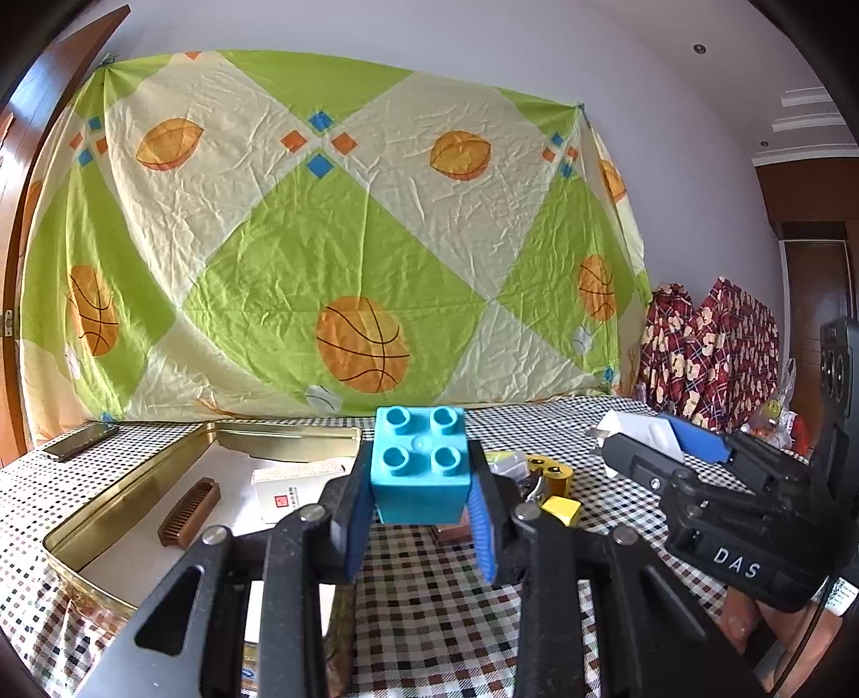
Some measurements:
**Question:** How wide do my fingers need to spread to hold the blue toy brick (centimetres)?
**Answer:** Approx. 3.1cm.

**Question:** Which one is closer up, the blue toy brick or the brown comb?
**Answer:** The blue toy brick.

